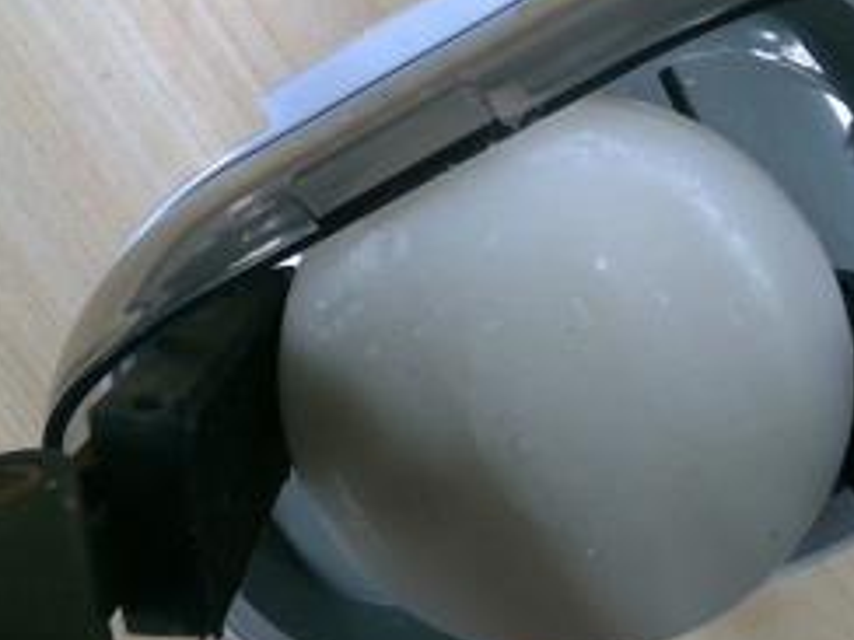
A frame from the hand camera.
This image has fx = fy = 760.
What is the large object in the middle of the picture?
It is a smooth, rounded, off-white object, but its exact identity isn't clear.

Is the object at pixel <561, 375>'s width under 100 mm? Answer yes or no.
Yes.

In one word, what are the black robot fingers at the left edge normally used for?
Gripping

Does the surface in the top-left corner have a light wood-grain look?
Yes, it does.

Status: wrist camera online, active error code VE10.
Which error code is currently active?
VE10

